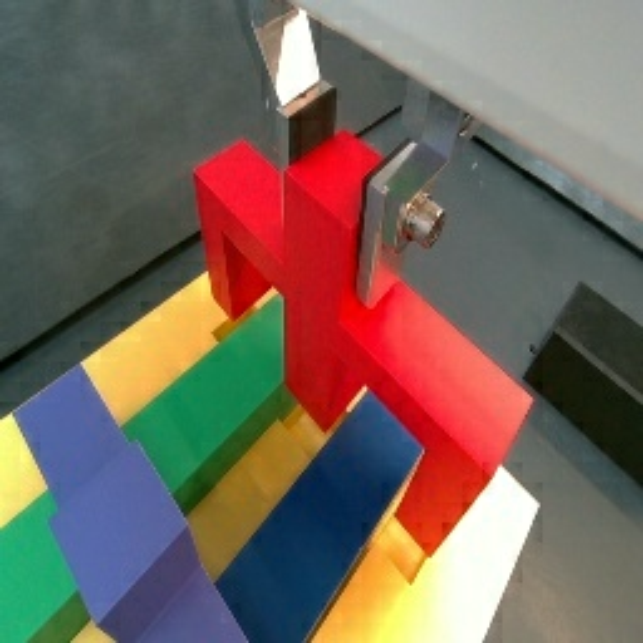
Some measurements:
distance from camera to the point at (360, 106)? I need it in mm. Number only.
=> 490
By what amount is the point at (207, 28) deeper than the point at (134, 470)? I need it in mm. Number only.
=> 236
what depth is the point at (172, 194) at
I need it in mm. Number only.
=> 347
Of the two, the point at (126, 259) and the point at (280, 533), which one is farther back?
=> point at (126, 259)
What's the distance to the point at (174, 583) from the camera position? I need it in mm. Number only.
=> 135
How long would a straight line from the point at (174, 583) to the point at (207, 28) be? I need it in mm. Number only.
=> 360
